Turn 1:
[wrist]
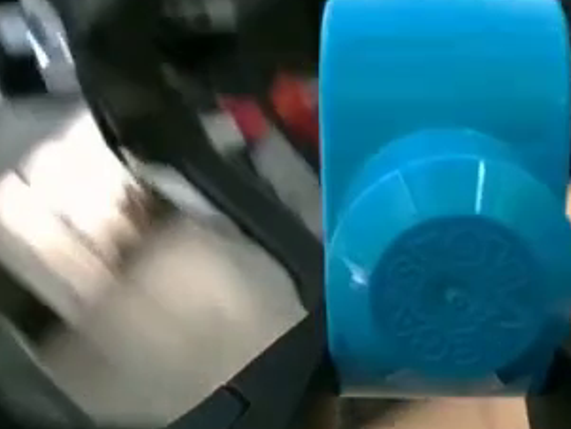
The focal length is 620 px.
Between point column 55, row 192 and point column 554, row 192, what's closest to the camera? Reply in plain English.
That's point column 554, row 192.
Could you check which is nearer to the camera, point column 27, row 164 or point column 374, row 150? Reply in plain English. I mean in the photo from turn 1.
Point column 374, row 150.
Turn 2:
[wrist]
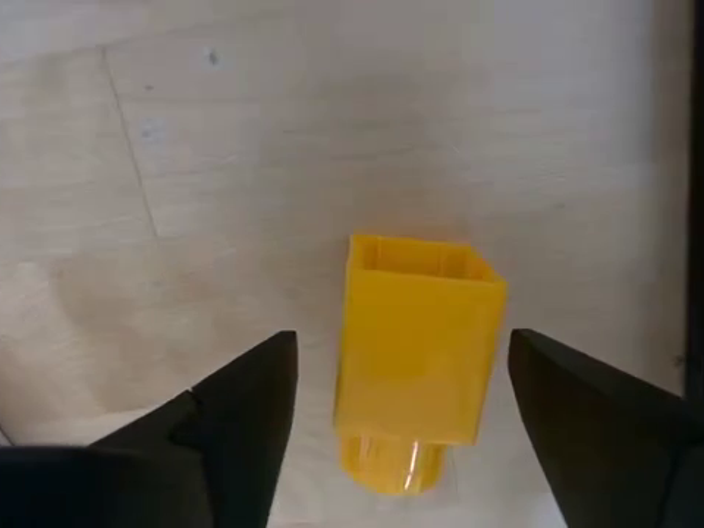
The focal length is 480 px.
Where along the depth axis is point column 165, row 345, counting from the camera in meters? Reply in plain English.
I'd estimate 0.124 m.
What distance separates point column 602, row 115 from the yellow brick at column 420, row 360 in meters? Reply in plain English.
Close to 0.071 m.
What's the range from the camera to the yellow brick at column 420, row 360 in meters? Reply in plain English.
Roughly 0.090 m from the viewpoint.
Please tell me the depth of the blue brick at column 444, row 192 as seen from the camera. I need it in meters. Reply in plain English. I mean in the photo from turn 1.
Its depth is about 0.068 m.
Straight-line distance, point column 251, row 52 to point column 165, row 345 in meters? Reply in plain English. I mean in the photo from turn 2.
They're about 0.076 m apart.
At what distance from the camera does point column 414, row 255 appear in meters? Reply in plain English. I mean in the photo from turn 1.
Roughly 0.068 m.
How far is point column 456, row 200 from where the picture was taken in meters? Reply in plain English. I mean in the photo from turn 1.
Estimated at 0.067 m.
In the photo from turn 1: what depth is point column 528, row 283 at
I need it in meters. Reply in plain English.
Estimated at 0.068 m.
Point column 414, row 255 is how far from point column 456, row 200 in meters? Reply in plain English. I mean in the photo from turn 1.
Just about 0.008 m.
